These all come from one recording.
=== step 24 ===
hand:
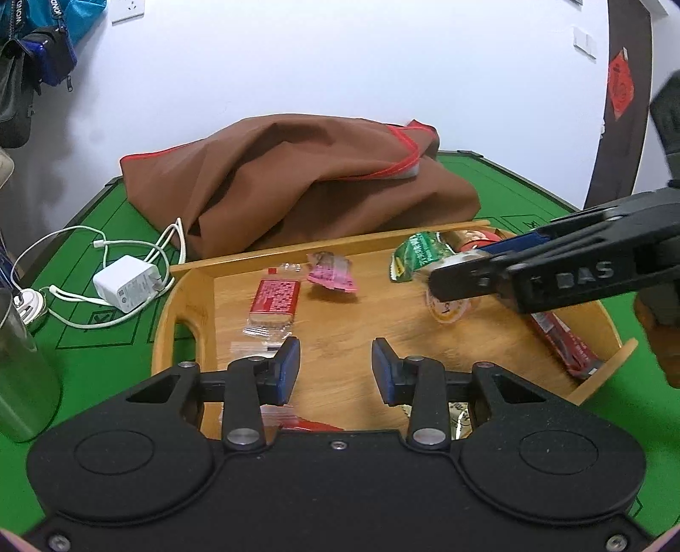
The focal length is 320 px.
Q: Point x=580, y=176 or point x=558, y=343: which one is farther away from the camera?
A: Point x=580, y=176 sits farther back.
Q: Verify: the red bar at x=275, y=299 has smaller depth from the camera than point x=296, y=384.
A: No.
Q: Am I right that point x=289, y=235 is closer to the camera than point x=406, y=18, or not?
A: Yes.
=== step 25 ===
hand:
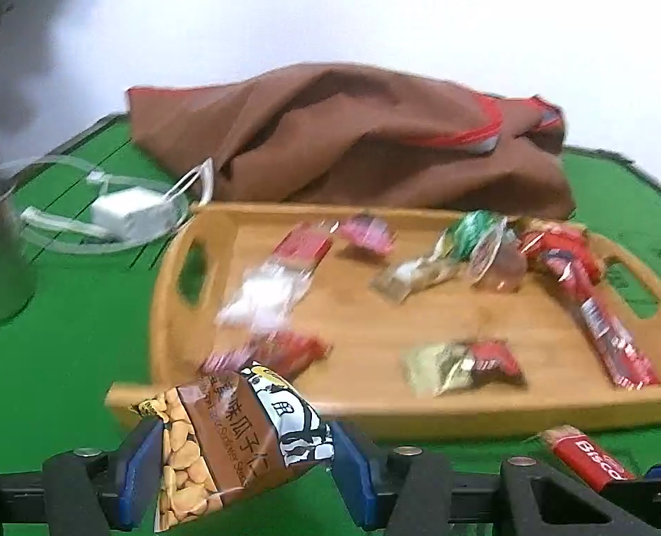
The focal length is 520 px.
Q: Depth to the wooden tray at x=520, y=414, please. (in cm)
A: About 24.8 cm.
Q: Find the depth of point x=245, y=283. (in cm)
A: I'd estimate 33.0 cm.
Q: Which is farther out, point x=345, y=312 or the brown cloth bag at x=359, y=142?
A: The brown cloth bag at x=359, y=142 is deeper.
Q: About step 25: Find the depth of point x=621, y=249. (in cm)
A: Estimated at 39.7 cm.
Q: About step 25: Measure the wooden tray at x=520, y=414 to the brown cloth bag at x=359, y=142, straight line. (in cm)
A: The distance is about 28.3 cm.
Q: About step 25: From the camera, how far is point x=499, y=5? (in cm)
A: About 82.2 cm.
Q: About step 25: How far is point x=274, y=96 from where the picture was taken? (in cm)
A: Somewhere near 47.0 cm.
